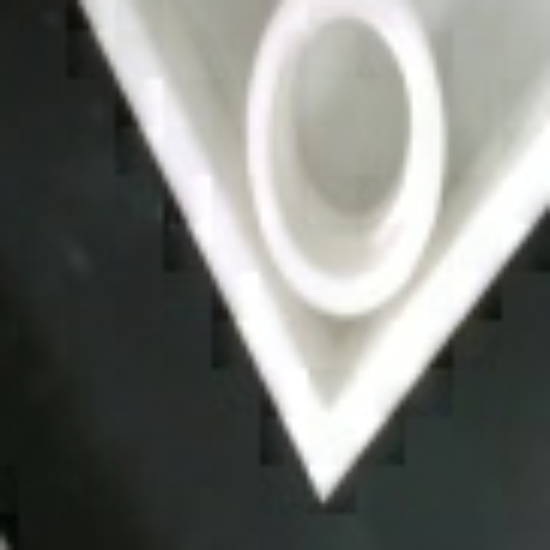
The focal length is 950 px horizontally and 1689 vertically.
**distance from camera to the round socket located at <347, 117> in inches? Roughly is fine.**
Approximately 7in.

**Say the depth of pixel <323, 178>. Measure in inches. Roughly is fine.**
Approximately 7in.

**Roughly how far is the round socket located at <347, 117> from pixel <105, 123> in the actual scene in inches? Roughly is fine.**
Approximately 2in.

